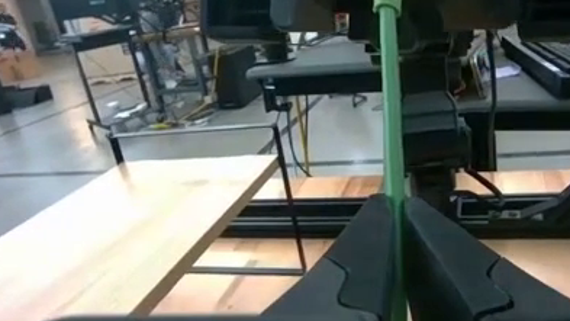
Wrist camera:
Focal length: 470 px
The camera's distance to the spot at (499, 195) comes out to 21.6 inches.
The camera's distance to the spot at (99, 7) comes out to 156.0 inches.
The camera's distance to the spot at (224, 308) comes out to 20.3 inches.
The camera's distance to the spot at (51, 313) comes out to 12.3 inches.
The camera's distance to the spot at (564, 182) comes out to 23.2 inches.
